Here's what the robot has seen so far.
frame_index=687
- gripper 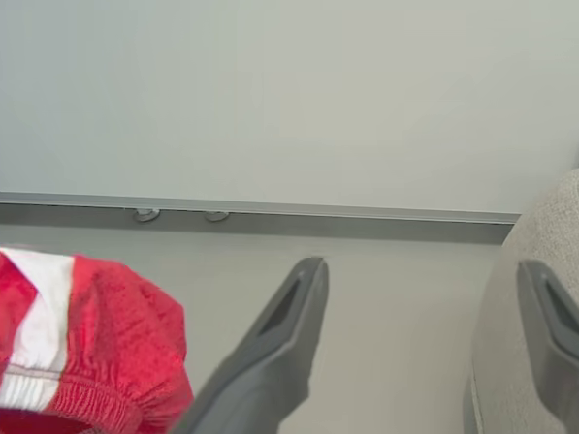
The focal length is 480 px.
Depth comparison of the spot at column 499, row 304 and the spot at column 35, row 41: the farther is the spot at column 35, row 41.
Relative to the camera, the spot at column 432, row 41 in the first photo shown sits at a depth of 52.8 centimetres.
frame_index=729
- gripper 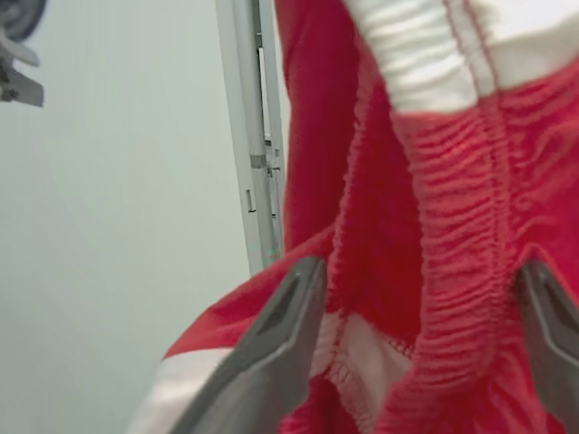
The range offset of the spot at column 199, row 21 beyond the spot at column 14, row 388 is 8.3 centimetres.
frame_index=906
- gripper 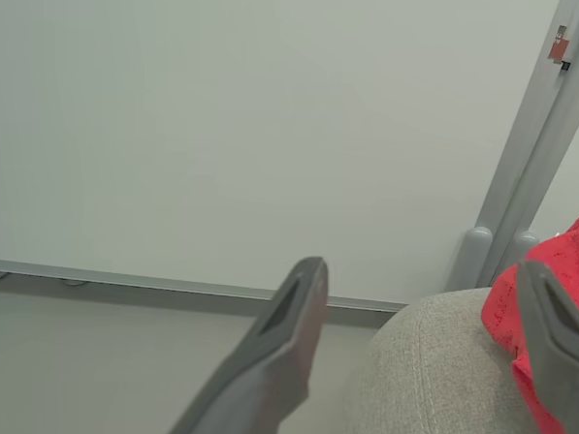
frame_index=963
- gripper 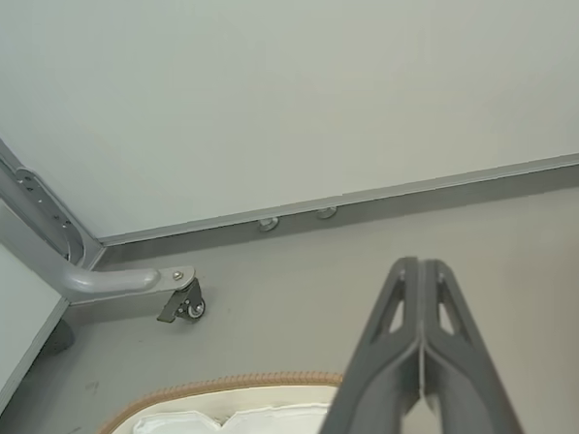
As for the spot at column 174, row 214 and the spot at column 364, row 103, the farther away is the spot at column 174, row 214.
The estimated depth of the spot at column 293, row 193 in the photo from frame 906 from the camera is 61.1 centimetres.
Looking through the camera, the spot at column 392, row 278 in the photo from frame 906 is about 67.1 centimetres away.
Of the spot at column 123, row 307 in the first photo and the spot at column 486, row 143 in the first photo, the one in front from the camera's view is the spot at column 123, row 307 in the first photo.
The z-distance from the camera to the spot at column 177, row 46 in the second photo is 61.8 centimetres.
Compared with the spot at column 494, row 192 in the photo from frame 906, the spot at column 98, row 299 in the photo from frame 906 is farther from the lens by 20.0 centimetres.
